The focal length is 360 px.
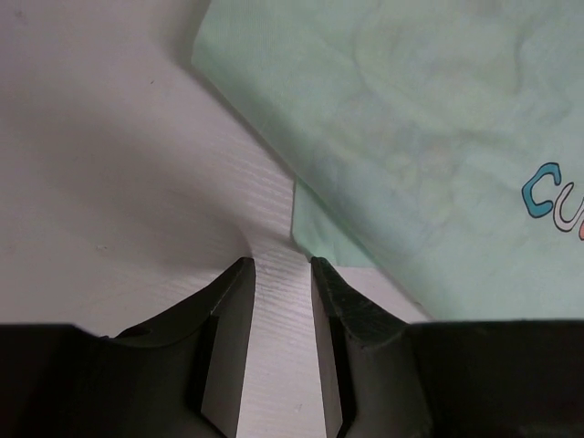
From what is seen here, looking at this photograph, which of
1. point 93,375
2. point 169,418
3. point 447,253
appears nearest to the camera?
point 93,375

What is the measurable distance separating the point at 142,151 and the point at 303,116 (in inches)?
2.26

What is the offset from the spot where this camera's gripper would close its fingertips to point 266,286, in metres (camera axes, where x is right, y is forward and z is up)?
(-0.006, 0.005, -0.011)

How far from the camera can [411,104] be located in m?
0.137

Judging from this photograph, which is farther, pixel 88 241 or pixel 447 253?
pixel 447 253

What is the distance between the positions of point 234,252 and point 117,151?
0.185ft

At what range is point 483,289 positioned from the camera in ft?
0.611

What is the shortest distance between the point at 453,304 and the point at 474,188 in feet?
0.206

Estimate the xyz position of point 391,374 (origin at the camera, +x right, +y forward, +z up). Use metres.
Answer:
(0.012, 0.044, -0.019)

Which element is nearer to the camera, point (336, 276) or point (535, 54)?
point (336, 276)

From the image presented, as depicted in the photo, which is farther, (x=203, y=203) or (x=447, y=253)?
(x=447, y=253)

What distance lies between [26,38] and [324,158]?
0.327ft

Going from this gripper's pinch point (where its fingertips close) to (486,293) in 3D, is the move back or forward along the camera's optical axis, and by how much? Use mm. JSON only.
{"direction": "forward", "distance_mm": 38}

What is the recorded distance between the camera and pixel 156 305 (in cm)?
14.7

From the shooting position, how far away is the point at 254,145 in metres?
0.130

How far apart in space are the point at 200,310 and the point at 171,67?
77mm

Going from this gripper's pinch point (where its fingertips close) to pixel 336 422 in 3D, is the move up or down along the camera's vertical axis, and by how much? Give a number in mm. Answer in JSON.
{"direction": "down", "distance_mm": 29}

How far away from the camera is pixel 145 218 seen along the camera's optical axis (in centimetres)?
13.1

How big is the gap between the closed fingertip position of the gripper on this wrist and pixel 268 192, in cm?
3.1

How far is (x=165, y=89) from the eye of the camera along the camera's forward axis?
11.5cm

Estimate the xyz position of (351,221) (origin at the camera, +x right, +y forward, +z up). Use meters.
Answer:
(0.024, 0.151, 0.001)

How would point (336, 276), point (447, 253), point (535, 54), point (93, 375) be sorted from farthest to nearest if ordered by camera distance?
point (447, 253)
point (535, 54)
point (336, 276)
point (93, 375)

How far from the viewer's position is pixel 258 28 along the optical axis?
0.373 ft

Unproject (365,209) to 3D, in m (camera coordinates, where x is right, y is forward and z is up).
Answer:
(0.030, 0.151, 0.006)

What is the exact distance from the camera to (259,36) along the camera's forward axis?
115 millimetres

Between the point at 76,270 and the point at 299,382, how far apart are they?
11.7 cm

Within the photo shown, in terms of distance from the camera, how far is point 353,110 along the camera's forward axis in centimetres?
13.3
